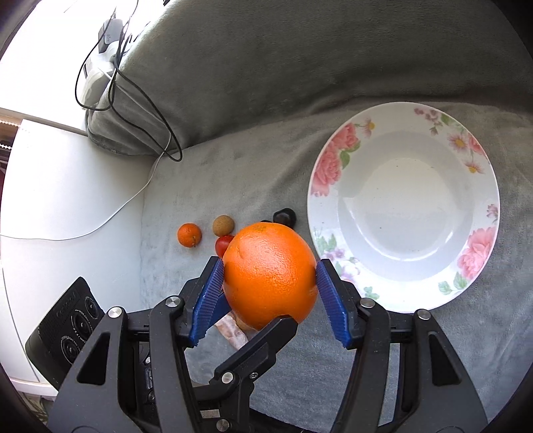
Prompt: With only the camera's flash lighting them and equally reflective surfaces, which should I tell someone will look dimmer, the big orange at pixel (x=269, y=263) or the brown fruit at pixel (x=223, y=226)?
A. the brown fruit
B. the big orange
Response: A

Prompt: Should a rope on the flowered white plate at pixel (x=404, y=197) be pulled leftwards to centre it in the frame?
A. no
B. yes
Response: B

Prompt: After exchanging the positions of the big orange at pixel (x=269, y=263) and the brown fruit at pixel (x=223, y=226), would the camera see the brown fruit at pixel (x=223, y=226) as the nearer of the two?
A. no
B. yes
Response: B

